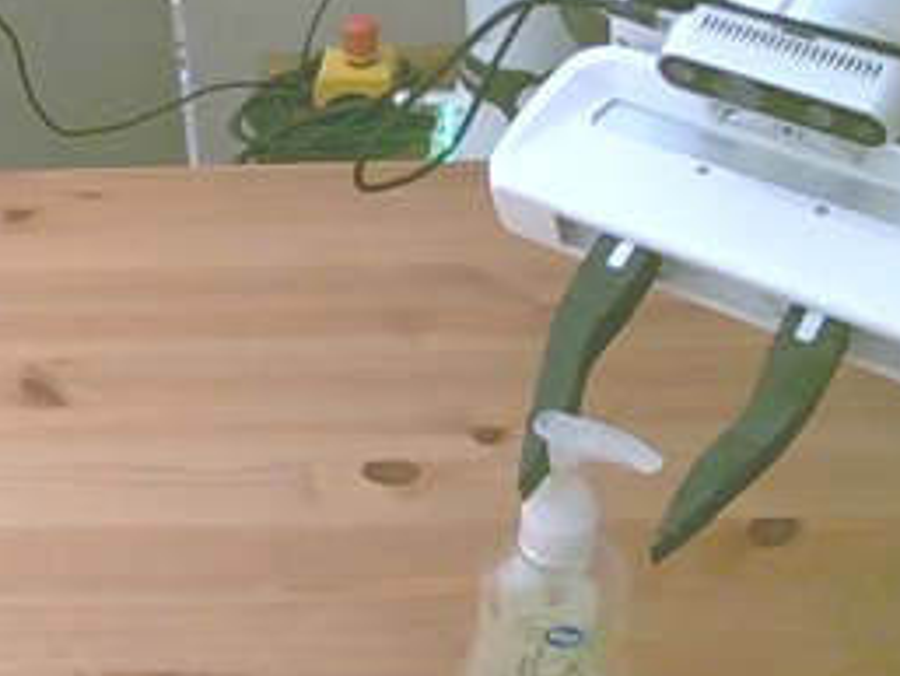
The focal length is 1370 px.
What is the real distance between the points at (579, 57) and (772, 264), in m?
0.117
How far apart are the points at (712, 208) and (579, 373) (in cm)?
7.8
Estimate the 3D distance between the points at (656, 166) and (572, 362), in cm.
8.4
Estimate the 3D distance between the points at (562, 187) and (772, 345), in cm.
9.8
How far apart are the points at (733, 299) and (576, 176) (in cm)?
7.3
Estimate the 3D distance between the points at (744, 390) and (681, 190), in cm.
8.1
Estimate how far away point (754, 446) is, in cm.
45.9
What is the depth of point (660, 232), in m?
0.493
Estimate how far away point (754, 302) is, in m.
0.500
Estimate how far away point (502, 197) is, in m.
0.534
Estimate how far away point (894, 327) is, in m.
0.452
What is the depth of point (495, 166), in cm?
52.9
